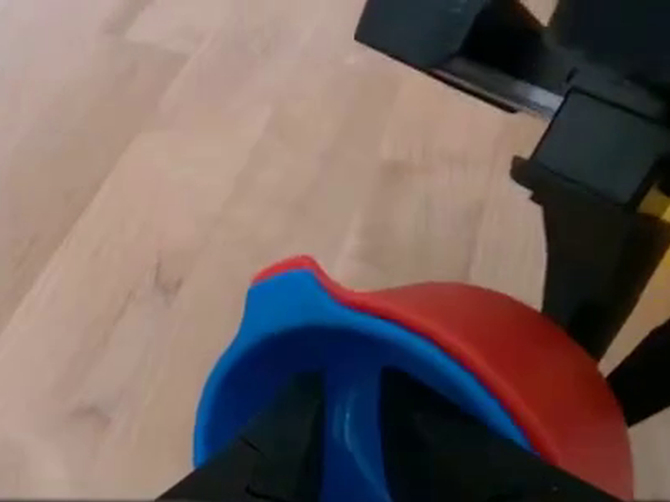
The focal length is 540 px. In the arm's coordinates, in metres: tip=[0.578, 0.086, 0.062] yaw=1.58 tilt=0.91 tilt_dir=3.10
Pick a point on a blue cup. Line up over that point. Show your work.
Blue cup: at (266, 359)
Spot straight below the gripper: (355, 398)
Gap right in the picture ≈ -0.018 m
Gap up in the picture ≈ 0.006 m
Picture right, in the arm's axes = (cos(yaw), sin(yaw)) = (cos(1.58), sin(1.58)) = (-0.009, 1.000)
Picture up, in the arm's axes = (-sin(yaw), cos(yaw)) = (-1.000, -0.009)
Move = gap right · picture right + gap up · picture up = -0.018 · (-0.009, 1.000) + 0.006 · (-1.000, -0.009) = (-0.006, -0.018) m
Goal = tip + move = (0.578, 0.086) + (-0.006, -0.018) = (0.572, 0.068) m
Distance to move = √((-0.006)² + (-0.018)²) = 0.019 m
Lined up to begin with (within 0.02 m)? 0.019 < 0.02, so yes
